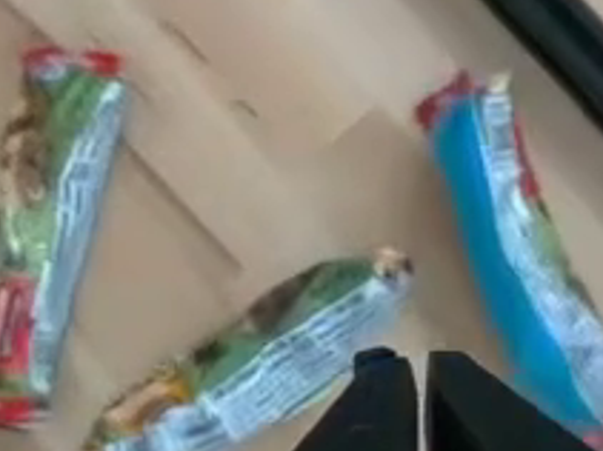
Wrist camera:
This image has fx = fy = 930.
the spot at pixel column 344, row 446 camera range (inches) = 3.1
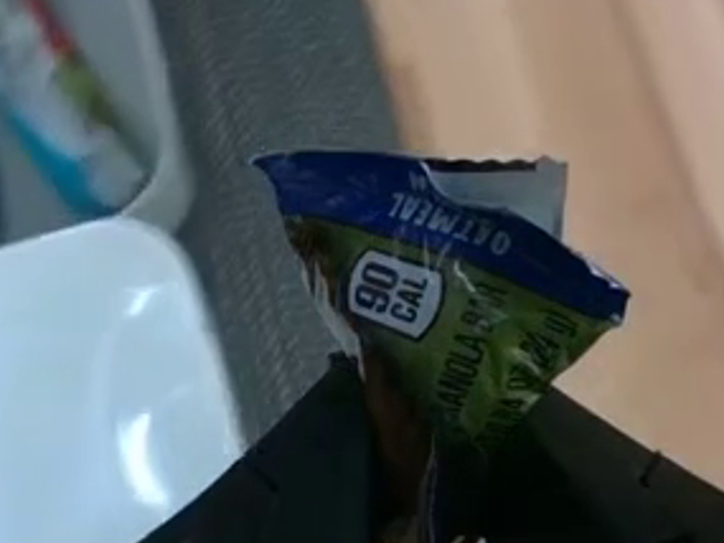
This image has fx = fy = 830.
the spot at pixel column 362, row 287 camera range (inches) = 3.5
